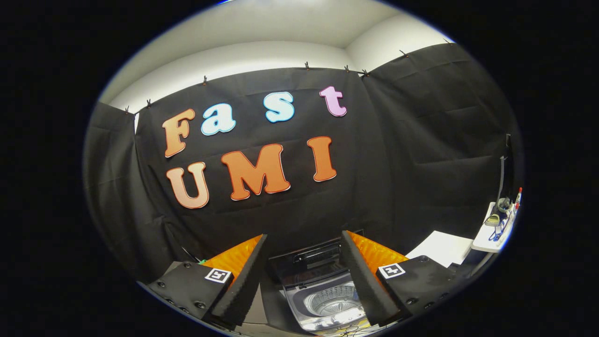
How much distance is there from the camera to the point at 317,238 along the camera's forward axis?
1.000 meters

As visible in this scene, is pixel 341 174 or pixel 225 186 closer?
pixel 225 186

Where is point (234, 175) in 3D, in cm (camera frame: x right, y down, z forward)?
(-41.0, 0.6, 85.5)

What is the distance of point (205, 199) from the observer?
2.686ft

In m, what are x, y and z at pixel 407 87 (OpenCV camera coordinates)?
(0.778, -0.747, 0.745)

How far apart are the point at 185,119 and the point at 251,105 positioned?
489 millimetres

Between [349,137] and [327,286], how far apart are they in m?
1.037

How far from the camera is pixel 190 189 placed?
78.7 centimetres

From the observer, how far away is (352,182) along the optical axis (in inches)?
41.27

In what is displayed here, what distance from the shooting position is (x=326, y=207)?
1.009 meters

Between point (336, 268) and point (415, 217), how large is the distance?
91.2 cm

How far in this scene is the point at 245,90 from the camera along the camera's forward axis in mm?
837

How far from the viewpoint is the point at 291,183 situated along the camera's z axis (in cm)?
94.6

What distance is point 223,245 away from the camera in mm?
872

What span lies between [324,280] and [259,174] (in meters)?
0.730

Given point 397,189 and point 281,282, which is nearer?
point 281,282

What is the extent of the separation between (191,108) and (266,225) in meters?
1.065

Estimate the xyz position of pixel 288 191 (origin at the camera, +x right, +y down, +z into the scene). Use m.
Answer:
(-0.089, 0.116, 0.944)

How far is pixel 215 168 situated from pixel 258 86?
0.692 meters

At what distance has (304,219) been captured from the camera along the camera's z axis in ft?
3.195

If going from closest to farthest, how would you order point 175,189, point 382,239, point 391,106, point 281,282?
point 281,282
point 175,189
point 391,106
point 382,239

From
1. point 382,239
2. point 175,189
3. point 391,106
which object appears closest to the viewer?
point 175,189
